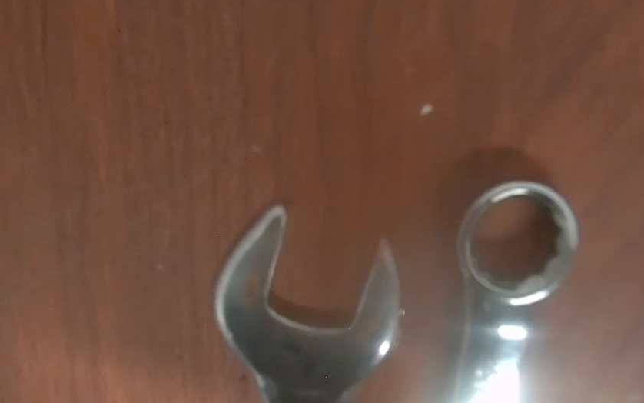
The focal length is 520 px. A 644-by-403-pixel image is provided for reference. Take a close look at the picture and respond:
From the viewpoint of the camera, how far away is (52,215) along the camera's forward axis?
0.119 meters

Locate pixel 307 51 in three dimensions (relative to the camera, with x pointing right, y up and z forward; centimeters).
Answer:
(-0.3, 2.6, 10.5)

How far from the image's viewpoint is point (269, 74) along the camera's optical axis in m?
0.107

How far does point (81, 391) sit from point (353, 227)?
0.270 ft

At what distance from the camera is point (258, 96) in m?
0.108

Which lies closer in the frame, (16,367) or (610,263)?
(610,263)

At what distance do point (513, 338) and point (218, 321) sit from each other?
65 mm

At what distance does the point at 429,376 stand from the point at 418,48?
0.207 feet

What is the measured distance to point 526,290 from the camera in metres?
0.102

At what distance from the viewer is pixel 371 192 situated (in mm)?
107

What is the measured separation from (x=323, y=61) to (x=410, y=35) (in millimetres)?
16

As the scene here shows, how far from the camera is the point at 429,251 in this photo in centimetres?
10.7

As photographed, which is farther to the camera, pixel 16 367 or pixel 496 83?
pixel 16 367

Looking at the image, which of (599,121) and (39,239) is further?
(39,239)

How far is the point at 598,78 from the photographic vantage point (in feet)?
0.321

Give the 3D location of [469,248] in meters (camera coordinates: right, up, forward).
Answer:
(0.030, -0.009, 0.106)

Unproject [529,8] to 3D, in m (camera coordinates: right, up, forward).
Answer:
(0.036, 0.030, 0.098)

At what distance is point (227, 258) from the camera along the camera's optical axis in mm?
114

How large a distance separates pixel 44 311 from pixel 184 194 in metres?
0.048

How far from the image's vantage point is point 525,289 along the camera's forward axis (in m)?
0.102

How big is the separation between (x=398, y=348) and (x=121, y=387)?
2.79 inches
